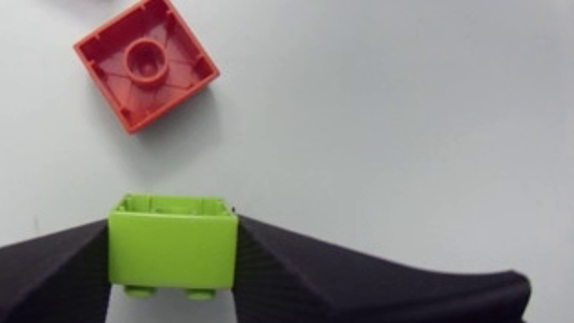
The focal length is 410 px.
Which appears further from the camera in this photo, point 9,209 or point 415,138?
point 415,138

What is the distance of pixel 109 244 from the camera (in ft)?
0.300

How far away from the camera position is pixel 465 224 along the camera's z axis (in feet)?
0.568

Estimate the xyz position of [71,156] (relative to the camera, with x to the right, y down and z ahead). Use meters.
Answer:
(-0.072, -0.001, 0.125)

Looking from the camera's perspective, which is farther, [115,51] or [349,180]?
[349,180]

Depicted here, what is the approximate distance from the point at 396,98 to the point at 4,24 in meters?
0.151

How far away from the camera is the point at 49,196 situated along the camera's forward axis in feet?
0.404

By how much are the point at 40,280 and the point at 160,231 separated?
0.045 meters

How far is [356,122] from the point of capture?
0.504ft

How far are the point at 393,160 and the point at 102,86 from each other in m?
0.110

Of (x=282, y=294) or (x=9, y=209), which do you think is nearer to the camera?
(x=282, y=294)

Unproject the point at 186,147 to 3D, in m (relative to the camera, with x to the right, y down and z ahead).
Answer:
(-0.034, -0.004, 0.136)

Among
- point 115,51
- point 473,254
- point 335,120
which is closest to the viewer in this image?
point 115,51

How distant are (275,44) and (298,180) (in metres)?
0.049

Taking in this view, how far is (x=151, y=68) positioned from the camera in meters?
0.121

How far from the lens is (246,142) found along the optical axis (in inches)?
5.58

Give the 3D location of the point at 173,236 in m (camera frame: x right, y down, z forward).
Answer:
(-0.026, 0.018, 0.095)

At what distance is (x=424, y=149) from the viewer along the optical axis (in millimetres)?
163

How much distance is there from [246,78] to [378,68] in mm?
53

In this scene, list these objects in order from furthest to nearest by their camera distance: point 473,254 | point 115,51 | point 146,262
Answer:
point 473,254, point 115,51, point 146,262

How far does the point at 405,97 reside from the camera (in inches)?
6.28

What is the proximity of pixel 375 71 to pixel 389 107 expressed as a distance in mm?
15

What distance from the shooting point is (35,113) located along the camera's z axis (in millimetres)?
120
